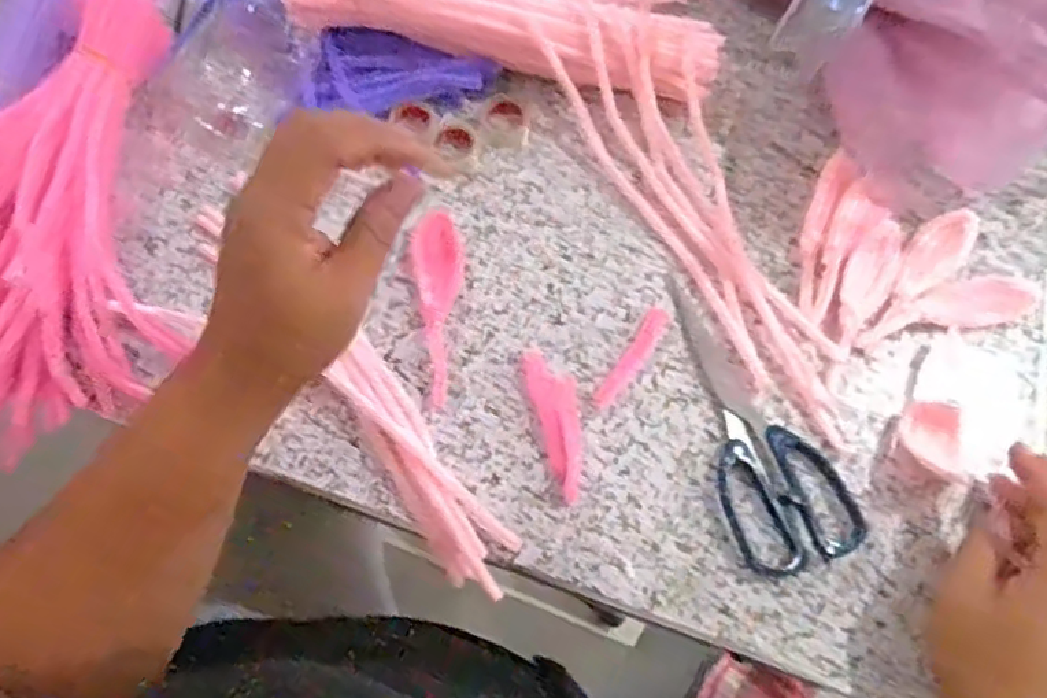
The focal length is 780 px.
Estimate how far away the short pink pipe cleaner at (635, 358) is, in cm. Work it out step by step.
Edges: (664, 308), (598, 410)
True span ≈ 7.4 cm
Span in the image = sqrt((664 - 598)^2 + (410 - 308)^2) = 121 px
Distance from the camera = focal length * true span / span in the image = 780 * 7.4 / 121 = 47.7 cm
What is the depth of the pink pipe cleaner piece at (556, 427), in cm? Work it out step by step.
Edges: (529, 348), (577, 499)
True span ≈ 9.4 cm
Span in the image = sqrt((577 - 529)^2 + (499 - 348)^2) = 158 px
Distance from the camera = focal length * true span / span in the image = 780 * 9.4 / 158 = 46.4 cm
